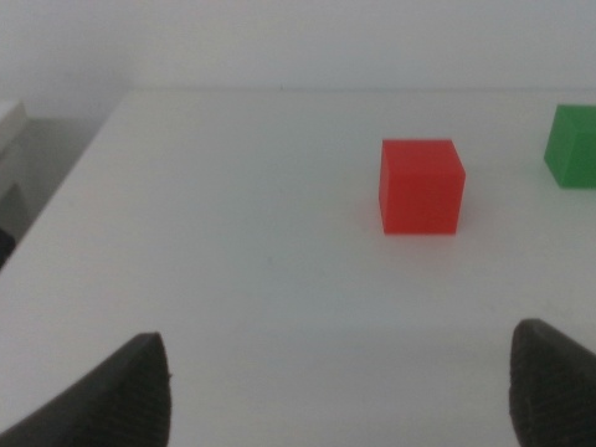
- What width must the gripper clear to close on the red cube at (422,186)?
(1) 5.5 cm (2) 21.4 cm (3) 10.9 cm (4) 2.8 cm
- 1
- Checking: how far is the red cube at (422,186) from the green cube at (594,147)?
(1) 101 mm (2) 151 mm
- 2
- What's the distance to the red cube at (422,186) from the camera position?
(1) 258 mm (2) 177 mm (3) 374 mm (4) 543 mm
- 3
